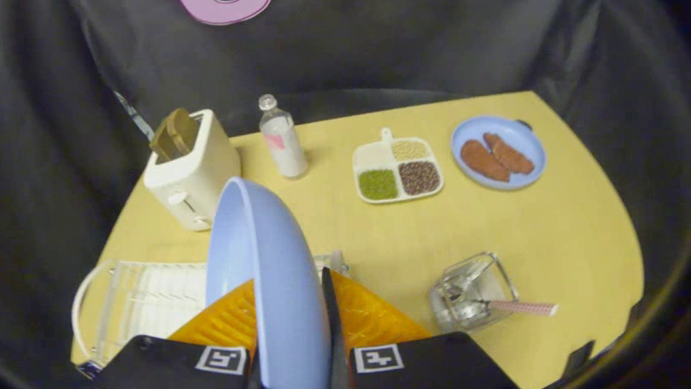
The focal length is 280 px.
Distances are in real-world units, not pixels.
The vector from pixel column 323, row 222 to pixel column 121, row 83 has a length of 31.7 in.
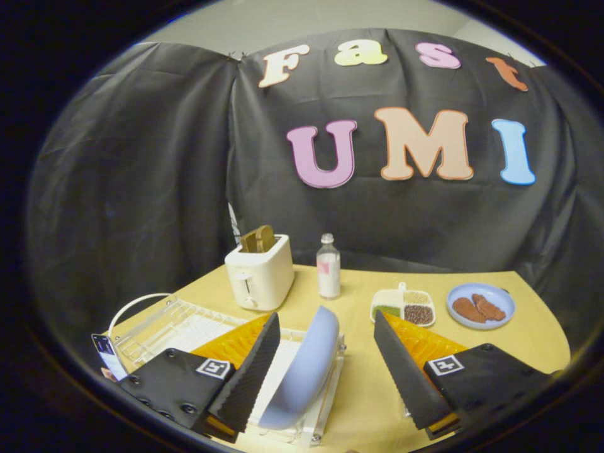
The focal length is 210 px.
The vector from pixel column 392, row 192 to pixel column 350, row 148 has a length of 9.9 in.
